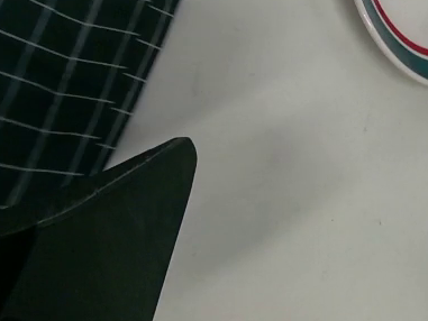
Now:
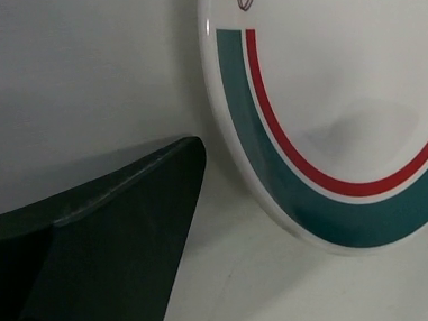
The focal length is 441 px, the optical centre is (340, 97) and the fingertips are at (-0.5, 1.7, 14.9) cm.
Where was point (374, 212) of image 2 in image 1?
out of view
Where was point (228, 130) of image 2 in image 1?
[366, 18]
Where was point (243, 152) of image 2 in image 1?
[372, 26]
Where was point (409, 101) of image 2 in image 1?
out of view
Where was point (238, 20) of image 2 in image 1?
out of view
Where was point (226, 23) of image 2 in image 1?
out of view
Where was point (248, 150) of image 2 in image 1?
[374, 26]
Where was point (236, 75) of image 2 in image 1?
out of view
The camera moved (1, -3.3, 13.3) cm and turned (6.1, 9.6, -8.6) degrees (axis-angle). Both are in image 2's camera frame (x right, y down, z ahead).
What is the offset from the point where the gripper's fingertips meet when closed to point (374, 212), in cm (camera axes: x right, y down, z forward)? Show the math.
Match in image 1: out of view, so can't triangulate
Estimated depth ≈ 20.2 cm
Right of the camera = (x - centre x) · depth / focal length = (374 - 340) · 20.2 / 441 = 1.6 cm
Down from the camera = (y - centre y) · depth / focal length = (212 - 97) · 20.2 / 441 = 5.3 cm
Offset = (right, down, depth) - fingertips = (1.6, 5.3, 20.2) - (-0.5, 1.7, 14.9) = (2.1, 3.6, 5.3) cm
If I closed now, would that point be between the fingertips? no
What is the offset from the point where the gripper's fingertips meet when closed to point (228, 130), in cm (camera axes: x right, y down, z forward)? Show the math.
Match in image 1: (366, 18)
Lens distortion: small
With the camera's turn undone = (366, 18) rotated by (-6.1, -9.6, 8.6) degrees = (300, 65)
Shift in x = 300 - 228 = 72 px
Pixels from centre = 300 - 340 = -40 px
Depth = (focal length · move right - pixels from centre · move ahead) / shift = (441 · 1 - (-40) · 13.3) / 72 = (441 - (-532)) / 72 = 973 / 72 = 13.5 cm
Right of the camera = (x - centre x) · depth / focal length = (228 - 340) · 13.5 / 441 = -3.4 cm
Down from the camera = (y - centre y) · depth / focal length = (130 - 97) · 13.5 / 441 = 1.0 cm
Offset = (right, down, depth) - fingertips = (-3.4, 1.0, 13.5) - (-0.5, 1.7, 14.9) = (-2.9, -0.7, -1.4) cm
If I closed now, would that point be between the fingertips? maybe
